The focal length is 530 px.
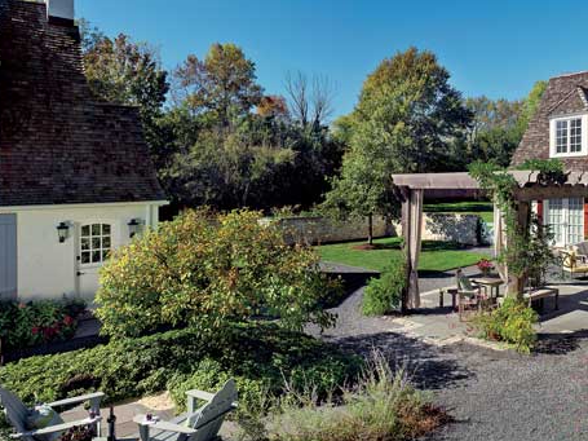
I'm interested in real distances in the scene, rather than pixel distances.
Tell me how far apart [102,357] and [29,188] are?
4756 mm

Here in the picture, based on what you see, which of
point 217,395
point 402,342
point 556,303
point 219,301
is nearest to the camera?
point 217,395

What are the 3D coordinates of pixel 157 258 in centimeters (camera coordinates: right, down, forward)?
(-208, 57, 818)

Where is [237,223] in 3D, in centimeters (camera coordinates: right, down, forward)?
(-88, 4, 831)

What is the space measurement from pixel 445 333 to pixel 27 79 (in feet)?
35.0

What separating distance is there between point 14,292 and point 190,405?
690 centimetres

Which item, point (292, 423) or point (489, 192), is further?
point (489, 192)

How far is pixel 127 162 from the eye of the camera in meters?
13.1

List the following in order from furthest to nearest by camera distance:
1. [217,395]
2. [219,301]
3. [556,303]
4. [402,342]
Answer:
[556,303], [402,342], [219,301], [217,395]

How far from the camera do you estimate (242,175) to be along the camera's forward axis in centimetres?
2779

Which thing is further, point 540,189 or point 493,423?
point 540,189

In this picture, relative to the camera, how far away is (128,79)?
27597mm

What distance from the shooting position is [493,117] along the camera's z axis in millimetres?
60996

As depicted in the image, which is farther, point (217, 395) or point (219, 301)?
point (219, 301)

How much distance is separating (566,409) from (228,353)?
188 inches

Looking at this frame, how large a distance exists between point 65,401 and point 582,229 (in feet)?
62.7

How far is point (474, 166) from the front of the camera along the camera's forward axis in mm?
10034

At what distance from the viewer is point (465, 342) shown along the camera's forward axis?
9.58 metres

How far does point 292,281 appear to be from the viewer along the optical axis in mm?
7830

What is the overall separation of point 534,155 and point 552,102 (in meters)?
2.74

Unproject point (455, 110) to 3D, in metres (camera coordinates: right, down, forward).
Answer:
(12.55, -8.52, 40.91)

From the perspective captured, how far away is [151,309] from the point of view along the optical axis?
8.13 metres

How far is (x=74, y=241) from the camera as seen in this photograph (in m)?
12.0
